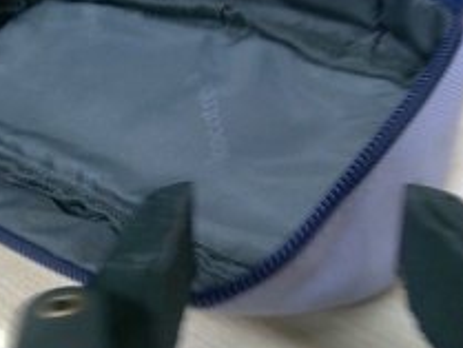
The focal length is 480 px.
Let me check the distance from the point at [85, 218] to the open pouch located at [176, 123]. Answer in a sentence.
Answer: The distance of the point at [85, 218] from the open pouch located at [176, 123] is about 5.3cm.
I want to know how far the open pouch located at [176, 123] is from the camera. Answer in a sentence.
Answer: From the viewpoint of this photo, the open pouch located at [176, 123] is 17.8cm away.
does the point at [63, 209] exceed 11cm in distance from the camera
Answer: yes
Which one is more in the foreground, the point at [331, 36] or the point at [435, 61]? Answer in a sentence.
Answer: Comparing the point at [331, 36] and the point at [435, 61], the smaller distance from the camera belongs to the point at [435, 61].
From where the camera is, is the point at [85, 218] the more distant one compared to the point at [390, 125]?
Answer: yes
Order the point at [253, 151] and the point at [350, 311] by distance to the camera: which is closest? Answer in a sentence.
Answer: Looking at the point at [253, 151] and the point at [350, 311], the camera sits closer to the point at [350, 311].
